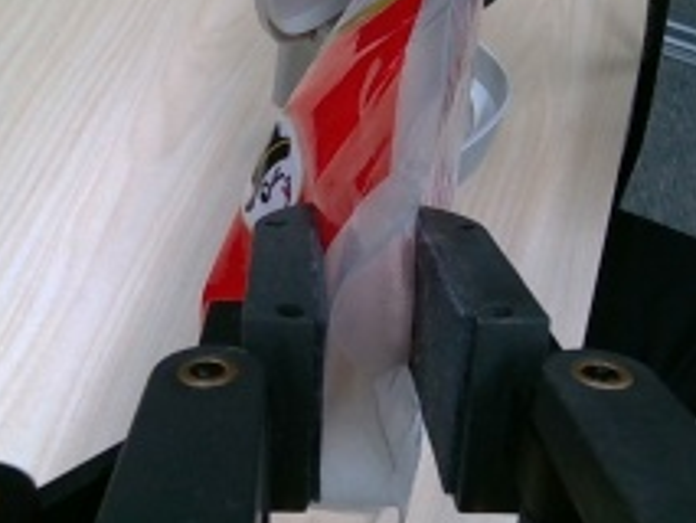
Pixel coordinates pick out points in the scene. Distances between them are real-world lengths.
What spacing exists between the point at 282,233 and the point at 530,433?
0.154 feet

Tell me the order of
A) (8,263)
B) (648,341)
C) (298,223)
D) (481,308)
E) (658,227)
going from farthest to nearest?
(658,227) > (648,341) > (8,263) > (298,223) > (481,308)

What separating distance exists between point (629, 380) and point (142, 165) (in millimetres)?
347

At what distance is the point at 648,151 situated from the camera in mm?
1179

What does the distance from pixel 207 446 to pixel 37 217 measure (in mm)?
339

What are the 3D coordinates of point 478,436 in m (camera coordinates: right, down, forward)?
(0.016, 0.021, 0.087)

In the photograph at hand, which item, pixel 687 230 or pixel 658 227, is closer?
pixel 658 227

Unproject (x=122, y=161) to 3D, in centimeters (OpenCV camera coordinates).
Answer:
(-12.4, -5.5, 38.5)

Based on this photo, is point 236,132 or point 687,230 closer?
point 236,132

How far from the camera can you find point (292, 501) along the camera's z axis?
0.290 feet

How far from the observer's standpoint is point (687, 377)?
17.18 inches

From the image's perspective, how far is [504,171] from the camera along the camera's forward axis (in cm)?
40.8

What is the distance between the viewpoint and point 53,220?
0.366 meters

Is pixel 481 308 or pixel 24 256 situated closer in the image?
pixel 481 308

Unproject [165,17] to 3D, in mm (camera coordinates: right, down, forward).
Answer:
(-112, -149, 430)

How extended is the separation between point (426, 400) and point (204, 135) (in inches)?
12.76

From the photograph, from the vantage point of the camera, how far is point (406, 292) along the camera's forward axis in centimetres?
11.5

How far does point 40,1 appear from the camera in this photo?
1.399 ft

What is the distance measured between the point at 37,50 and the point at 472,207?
269 millimetres

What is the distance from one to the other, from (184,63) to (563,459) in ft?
1.283

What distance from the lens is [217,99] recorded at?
40.9cm

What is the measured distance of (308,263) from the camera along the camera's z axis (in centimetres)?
9.8

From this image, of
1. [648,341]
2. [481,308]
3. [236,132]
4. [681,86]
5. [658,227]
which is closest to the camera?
[481,308]
